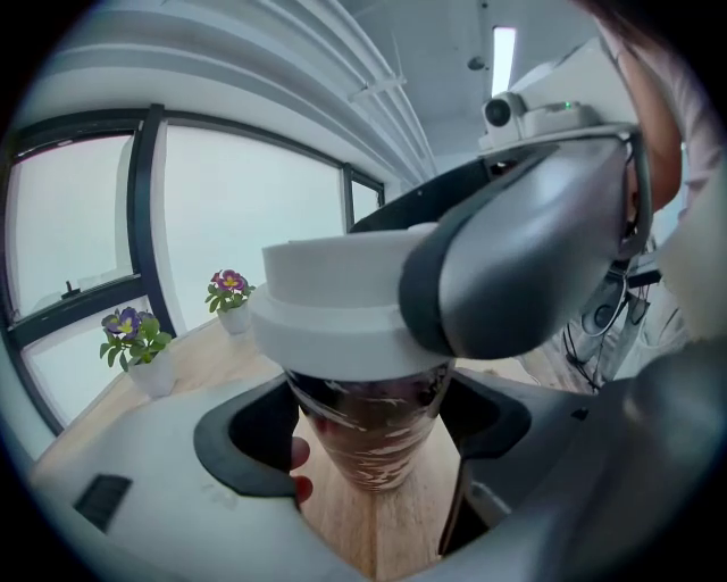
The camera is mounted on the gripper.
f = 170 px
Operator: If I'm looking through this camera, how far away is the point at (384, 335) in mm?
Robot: The point at (384, 335) sits about 62 mm away.
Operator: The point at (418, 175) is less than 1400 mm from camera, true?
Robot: No
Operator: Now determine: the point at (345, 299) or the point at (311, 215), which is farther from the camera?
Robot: Probably the point at (311, 215).
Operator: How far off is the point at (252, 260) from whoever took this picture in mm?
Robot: The camera is 1006 mm from the point at (252, 260).
